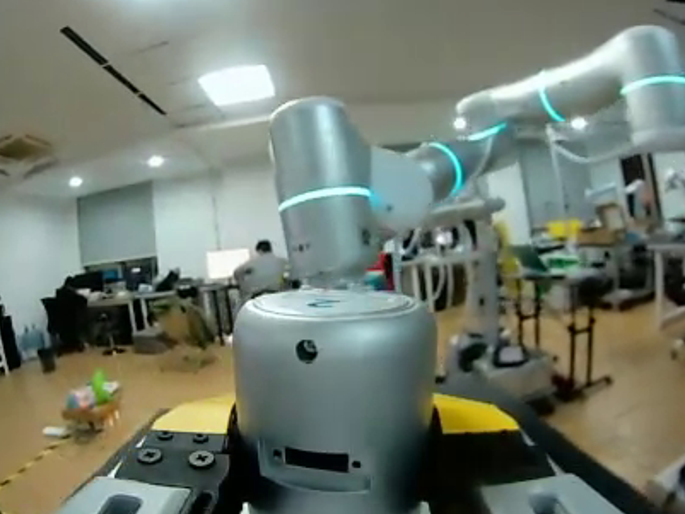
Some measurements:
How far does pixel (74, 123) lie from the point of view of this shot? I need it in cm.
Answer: Estimated at 271.8 centimeters.
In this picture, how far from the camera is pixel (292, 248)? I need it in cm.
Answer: Maybe 36.2 centimeters.
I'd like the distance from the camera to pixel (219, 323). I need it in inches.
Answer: Roughly 179.7 inches from the viewpoint.
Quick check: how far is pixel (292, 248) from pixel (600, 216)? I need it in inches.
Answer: Looks like 169.6 inches.
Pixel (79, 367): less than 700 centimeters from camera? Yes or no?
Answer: yes
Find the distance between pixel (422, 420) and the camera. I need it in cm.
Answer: 7.9 centimeters or so.
